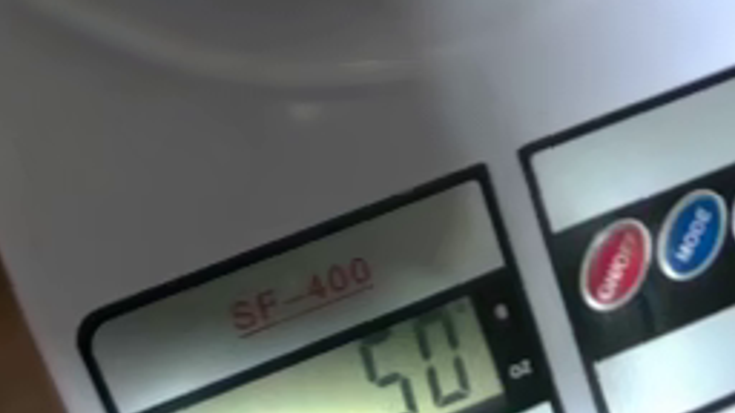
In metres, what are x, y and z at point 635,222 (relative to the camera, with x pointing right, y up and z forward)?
(0.045, -0.003, 0.155)

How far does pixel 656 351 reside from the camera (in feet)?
0.518

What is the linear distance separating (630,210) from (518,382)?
0.034 m

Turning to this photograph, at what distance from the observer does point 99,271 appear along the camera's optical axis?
13.9 cm

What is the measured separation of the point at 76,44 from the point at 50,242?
2.9 centimetres

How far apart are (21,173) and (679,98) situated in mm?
104

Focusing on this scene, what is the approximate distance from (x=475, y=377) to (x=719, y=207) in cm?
5.0

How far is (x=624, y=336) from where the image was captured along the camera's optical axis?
0.156 meters

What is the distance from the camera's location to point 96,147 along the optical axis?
138 mm

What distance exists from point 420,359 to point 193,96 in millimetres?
55

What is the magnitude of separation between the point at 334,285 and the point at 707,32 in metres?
0.074

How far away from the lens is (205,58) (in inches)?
5.48

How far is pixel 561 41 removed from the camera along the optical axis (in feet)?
0.491

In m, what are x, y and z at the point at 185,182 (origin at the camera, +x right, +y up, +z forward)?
(-0.027, 0.004, 0.141)

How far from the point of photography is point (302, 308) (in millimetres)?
145

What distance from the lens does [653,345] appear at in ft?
0.517

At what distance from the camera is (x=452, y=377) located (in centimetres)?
15.1

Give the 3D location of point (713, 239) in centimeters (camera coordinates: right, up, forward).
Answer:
(5.9, -0.6, 15.7)
